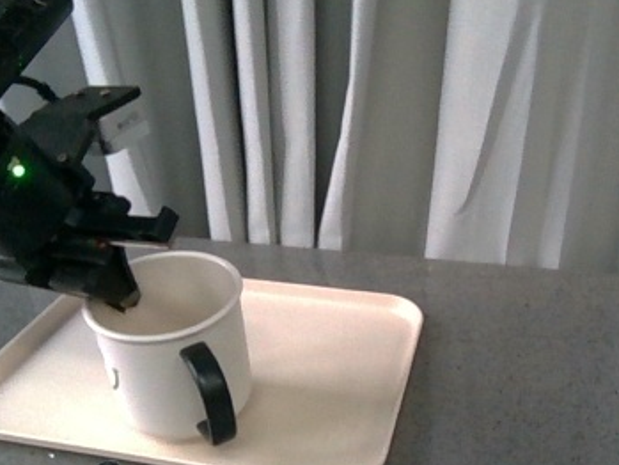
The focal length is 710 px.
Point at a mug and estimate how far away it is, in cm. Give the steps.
Pixel: (176, 355)
Endpoints: (103, 356), (245, 343)
Span in pixels = √((245 − 103)² + (356 − 343)²) = 143 px
Real span ≈ 8.4 cm
Depth = focal length × real span ÷ span in pixels = 710 × 8.4 ÷ 143 = 41.7 cm
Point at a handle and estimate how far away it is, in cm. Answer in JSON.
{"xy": [220, 426], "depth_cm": 41.9}
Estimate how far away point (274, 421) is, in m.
0.476
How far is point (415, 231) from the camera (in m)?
0.692
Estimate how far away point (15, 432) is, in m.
0.465
